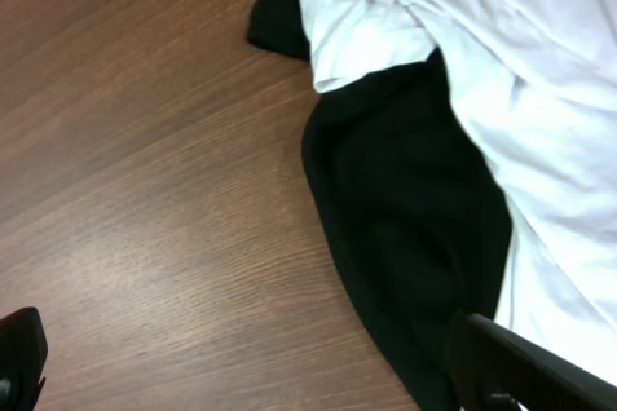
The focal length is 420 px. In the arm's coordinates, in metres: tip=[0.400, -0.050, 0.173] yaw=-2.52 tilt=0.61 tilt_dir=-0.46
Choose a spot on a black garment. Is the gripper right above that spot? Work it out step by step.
Black garment: pixel (406, 191)
Where the gripper would land: (340, 263)
Gap right in the image ≈ 0.037 m
Gap up in the image ≈ 0.041 m
Image right, in the arm's axes = (cos(yaw), sin(yaw)) = (cos(-2.52), sin(-2.52)) = (-0.813, -0.582)
Image up, in the arm's axes = (-sin(yaw), cos(yaw)) = (0.582, -0.813)
Move = gap right * image right + gap up * image up = 0.037 * (-0.813, -0.582) + 0.041 * (0.582, -0.813) = (-0.006, -0.055) m
Goal = tip + move = (0.400, -0.050) + (-0.006, -0.055) = (0.394, -0.105) m
Distance to move = sqrt((-0.006)^2 + (-0.055)^2) = 0.055 m
Lined up (within 0.02 m)? 0.055 >= 0.02, so no
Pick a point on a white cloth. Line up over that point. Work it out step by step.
White cloth: pixel (545, 17)
Where the gripper would land: (340, 263)
Gap right in the image ≈ 0.108 m
Gap up in the image ≈ 0.130 m
Image right, in the arm's axes = (cos(yaw), sin(yaw)) = (cos(-2.52), sin(-2.52)) = (-0.813, -0.582)
Image up, in the arm's axes = (-sin(yaw), cos(yaw)) = (0.582, -0.813)
Move = gap right * image right + gap up * image up = 0.108 * (-0.813, -0.582) + 0.130 * (0.582, -0.813) = (-0.012, -0.169) m
Goal = tip + move = (0.400, -0.050) + (-0.012, -0.169) = (0.388, -0.219) m
Distance to move = sqrt((-0.012)^2 + (-0.169)^2) = 0.169 m
Already lined up (within 0.02 m)? 0.169 >= 0.02, so no
